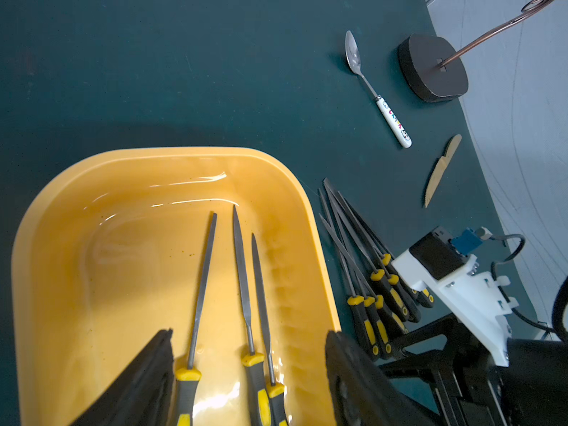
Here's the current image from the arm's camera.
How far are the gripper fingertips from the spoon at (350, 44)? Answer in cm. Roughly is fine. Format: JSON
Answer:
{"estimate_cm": 39}
